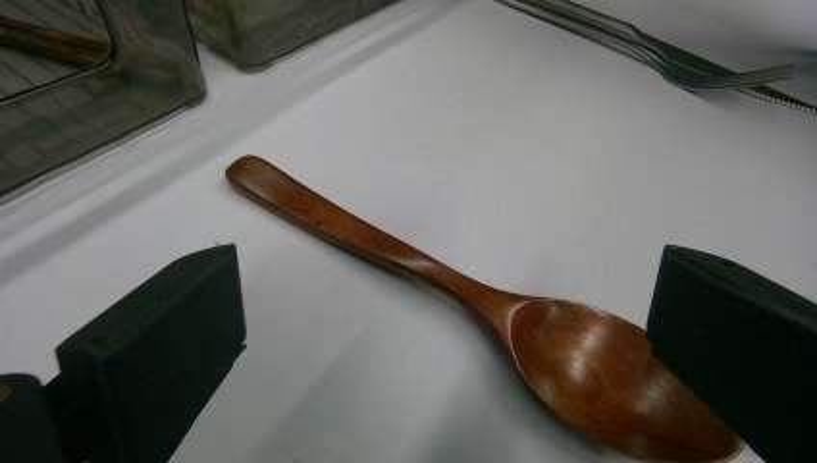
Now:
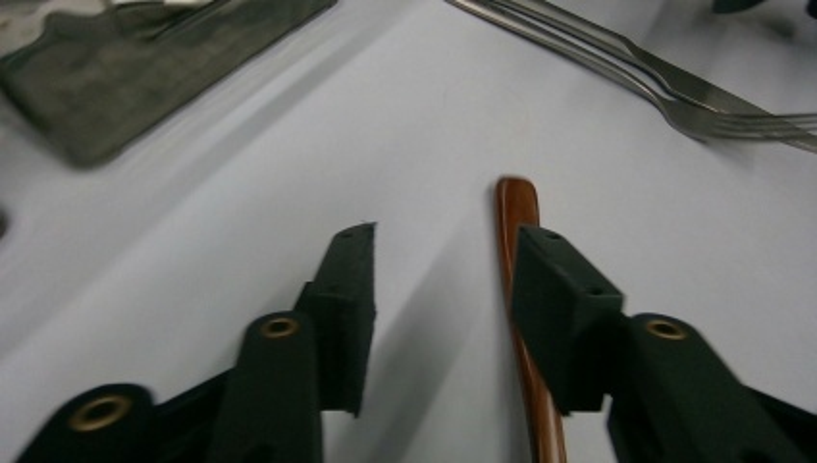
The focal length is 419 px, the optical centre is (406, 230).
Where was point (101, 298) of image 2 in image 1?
[266, 136]
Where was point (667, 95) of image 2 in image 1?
[665, 63]
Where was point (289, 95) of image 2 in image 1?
[383, 44]
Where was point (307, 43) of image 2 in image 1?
[393, 16]
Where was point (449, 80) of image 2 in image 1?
[497, 44]
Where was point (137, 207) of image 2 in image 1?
[285, 93]
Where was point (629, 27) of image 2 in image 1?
[637, 23]
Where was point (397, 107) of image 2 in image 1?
[460, 56]
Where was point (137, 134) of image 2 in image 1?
[284, 53]
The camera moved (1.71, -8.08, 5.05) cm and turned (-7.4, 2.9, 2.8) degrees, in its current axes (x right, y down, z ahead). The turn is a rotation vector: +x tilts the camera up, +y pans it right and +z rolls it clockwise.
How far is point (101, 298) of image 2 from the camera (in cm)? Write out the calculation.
Match in image 1: (266, 136)
Lens distortion: small
With the camera's turn undone = (266, 136) rotated by (7.4, -2.9, -2.8) degrees = (230, 83)
Parallax in y = 83 - 298 = -215 px
Pixels from centre = 83 - 230 = -147 px
Depth = (focal length * move down - pixels from centre * move ahead) / parallax = (419 * (-8.08) - (-147) * 5.05) / (-215) = (-3385.52 - (-742.35)) / (-215) = -2643.17 / (-215) = 12.3 cm
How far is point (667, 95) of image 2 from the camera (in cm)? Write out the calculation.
Match in image 1: (665, 63)
Lens distortion: small
With the camera's turn undone = (665, 63) rotated by (7.4, -2.9, -2.8) degrees = (642, -10)
Parallax in y = -10 - 95 = -105 px
Pixels from centre = -10 - 230 = -240 px
Depth = (focal length * move down - pixels from centre * move ahead) / parallax = (419 * (-8.08) - (-240) * 5.05) / (-105) = (-3385.52 - (-1212)) / (-105) = -2173.52 / (-105) = 20.7 cm
